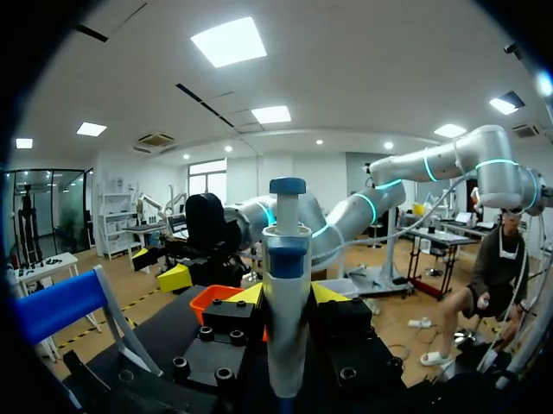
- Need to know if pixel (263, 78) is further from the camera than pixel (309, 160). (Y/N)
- N
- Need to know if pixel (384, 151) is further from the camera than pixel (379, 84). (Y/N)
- Y
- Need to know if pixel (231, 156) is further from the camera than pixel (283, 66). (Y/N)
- Y
